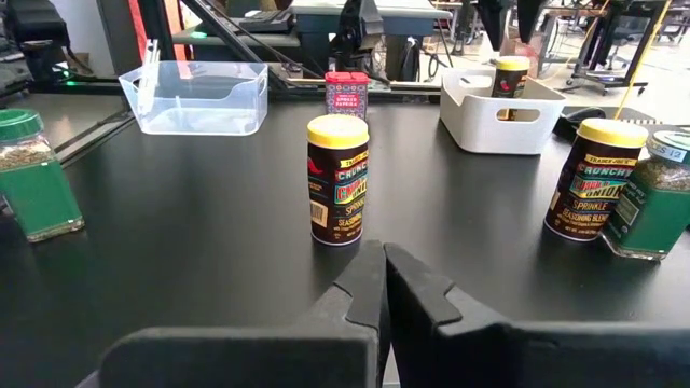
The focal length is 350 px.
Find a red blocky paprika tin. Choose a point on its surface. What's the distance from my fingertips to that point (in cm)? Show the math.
Where the fingertips would meet: at (384, 256), depth ≈ 10.9 cm
Red blocky paprika tin: at (346, 84), depth ≈ 55.0 cm
Forward = object depth − fingertip depth = 55.0 − 10.9 = 44.1 cm
Right of the fingertips ≈ -1.7 cm
Down from the fingertips ≈ -19.5 cm
Straight-line distance = √(forward² + right² + down²) = √(44.1² + (-1.7)² + (-19.5)²) = 48.2 cm
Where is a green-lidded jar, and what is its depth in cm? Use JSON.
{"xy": [35, 186], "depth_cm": 29.7}
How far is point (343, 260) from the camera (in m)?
0.315
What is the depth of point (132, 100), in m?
0.520
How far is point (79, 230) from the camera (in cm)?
33.8
